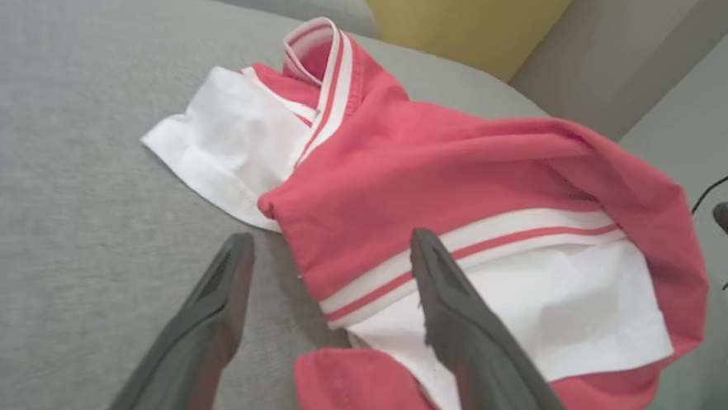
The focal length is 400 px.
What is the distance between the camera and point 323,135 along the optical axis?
20.2 centimetres

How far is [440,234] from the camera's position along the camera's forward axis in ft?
0.550

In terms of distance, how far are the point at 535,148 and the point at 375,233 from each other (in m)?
0.077

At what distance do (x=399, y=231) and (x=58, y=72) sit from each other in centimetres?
18.5

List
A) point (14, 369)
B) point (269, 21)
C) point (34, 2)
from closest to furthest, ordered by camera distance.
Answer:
1. point (14, 369)
2. point (34, 2)
3. point (269, 21)

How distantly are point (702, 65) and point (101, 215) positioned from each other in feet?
3.748

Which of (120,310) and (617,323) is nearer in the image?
(120,310)

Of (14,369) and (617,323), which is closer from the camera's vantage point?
(14,369)

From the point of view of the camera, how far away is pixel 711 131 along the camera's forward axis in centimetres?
88.7

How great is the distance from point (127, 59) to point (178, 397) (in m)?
0.222

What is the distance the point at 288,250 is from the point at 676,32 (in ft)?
2.875

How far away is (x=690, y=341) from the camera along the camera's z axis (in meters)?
0.172

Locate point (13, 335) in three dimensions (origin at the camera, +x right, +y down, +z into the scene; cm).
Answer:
(-10.6, 4.0, 11.1)

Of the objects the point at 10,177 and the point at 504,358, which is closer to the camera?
the point at 504,358

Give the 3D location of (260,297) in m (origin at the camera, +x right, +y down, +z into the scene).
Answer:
(-0.042, 0.038, 0.162)

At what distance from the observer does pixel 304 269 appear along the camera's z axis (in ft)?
0.473

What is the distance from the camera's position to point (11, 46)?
0.185 metres

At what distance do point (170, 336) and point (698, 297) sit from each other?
0.200 m

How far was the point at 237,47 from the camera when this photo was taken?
29.2 centimetres

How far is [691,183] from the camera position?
0.912 meters

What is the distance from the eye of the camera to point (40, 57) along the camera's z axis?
7.45 inches

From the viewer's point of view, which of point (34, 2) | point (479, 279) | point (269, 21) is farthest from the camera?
point (269, 21)

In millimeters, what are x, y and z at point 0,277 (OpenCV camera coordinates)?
(-117, 23, 118)
